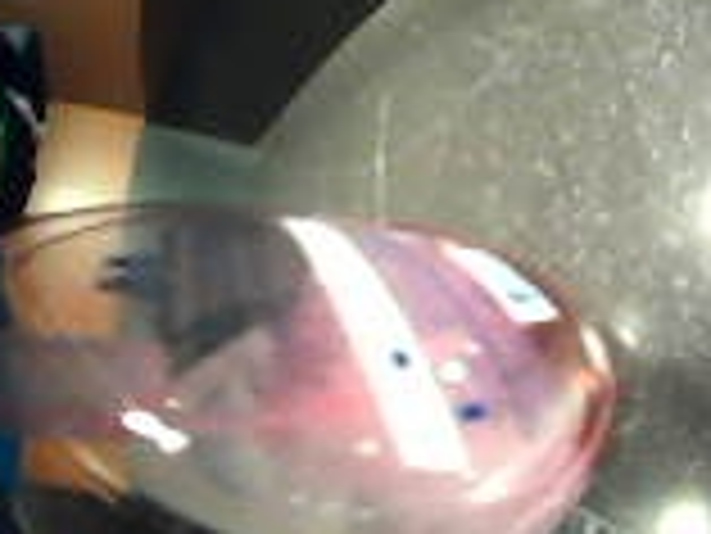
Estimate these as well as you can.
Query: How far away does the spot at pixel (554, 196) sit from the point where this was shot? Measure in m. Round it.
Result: 0.09
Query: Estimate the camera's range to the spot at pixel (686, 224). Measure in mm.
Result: 58
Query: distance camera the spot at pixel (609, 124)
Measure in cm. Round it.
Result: 8
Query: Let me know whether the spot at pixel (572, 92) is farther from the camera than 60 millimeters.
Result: Yes
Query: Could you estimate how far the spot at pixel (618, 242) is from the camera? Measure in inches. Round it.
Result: 3
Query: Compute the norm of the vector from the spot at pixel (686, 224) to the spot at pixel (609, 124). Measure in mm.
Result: 37
